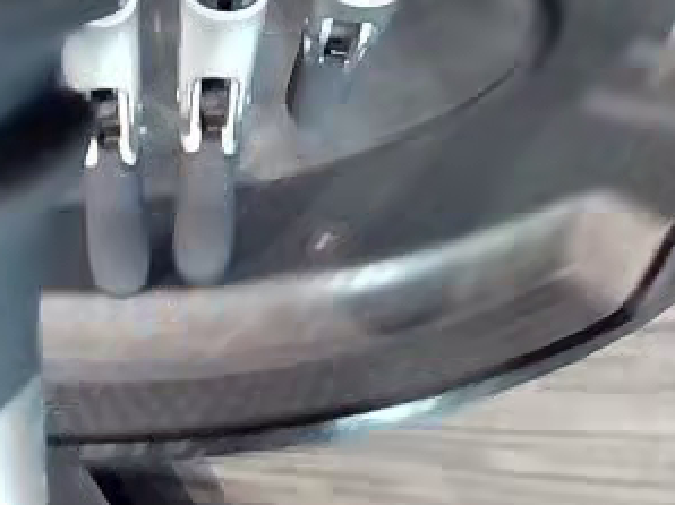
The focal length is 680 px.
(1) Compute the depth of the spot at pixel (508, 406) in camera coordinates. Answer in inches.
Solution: 35.2 inches, roughly.
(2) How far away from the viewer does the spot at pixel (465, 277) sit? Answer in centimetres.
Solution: That's 15.6 centimetres.
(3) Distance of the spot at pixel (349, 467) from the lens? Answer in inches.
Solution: Somewhere near 45.9 inches.
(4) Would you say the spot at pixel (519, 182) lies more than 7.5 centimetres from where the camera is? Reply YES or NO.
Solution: YES
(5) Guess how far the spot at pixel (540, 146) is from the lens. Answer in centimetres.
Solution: Estimated at 13.1 centimetres.
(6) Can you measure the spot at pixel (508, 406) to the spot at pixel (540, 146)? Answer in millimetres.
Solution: Close to 806 millimetres.
